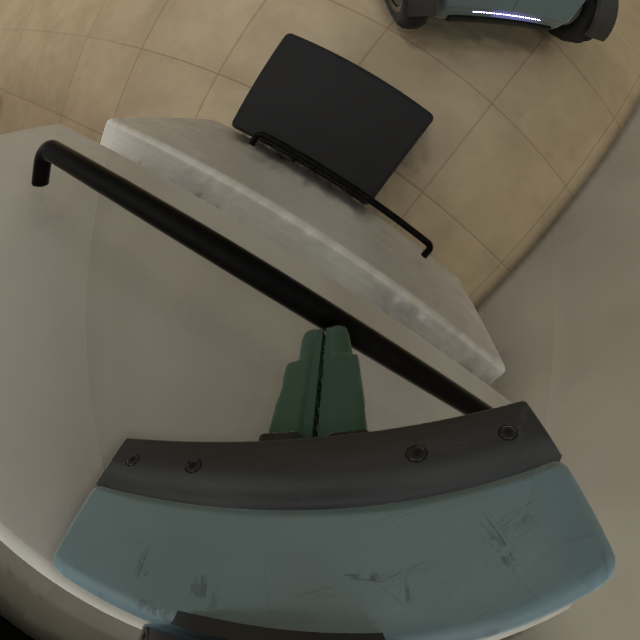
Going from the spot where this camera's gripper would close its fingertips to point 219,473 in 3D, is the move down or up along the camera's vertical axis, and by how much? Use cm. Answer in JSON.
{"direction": "down", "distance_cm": 2.1}

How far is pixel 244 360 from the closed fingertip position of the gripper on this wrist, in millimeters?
59

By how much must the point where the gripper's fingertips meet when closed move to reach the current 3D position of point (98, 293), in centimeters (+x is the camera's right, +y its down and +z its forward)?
(-13.8, -2.9, -0.7)

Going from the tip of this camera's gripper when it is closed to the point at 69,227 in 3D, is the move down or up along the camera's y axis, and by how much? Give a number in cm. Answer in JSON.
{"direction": "up", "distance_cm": 8.2}

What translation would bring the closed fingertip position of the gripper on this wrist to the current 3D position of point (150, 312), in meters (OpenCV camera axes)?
(-0.107, -0.017, 0.009)

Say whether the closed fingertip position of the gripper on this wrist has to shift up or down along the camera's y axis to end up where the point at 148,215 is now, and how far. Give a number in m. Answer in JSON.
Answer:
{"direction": "up", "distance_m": 0.070}

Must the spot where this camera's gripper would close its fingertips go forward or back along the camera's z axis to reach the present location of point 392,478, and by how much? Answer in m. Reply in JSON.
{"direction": "back", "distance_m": 0.102}

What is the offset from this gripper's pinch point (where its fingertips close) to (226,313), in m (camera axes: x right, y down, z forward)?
(-0.069, -0.017, 0.047)

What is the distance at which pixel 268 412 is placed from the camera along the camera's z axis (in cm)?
16.2

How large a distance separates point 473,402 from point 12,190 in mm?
406

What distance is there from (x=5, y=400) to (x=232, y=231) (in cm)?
24.7

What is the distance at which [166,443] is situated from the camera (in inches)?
2.69

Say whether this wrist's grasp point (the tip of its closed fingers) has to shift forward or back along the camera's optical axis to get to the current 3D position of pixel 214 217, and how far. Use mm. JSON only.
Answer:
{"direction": "forward", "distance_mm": 131}

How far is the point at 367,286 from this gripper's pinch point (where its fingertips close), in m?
0.31

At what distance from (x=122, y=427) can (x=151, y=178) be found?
0.922 feet

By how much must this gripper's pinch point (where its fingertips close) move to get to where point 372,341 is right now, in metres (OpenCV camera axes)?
(0.025, -0.001, 0.011)

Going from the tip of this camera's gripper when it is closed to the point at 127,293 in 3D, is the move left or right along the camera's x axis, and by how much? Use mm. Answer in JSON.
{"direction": "left", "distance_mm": 125}

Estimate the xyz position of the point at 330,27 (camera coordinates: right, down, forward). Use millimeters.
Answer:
(29, -809, 539)

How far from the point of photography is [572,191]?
655mm

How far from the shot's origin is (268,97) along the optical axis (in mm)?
543
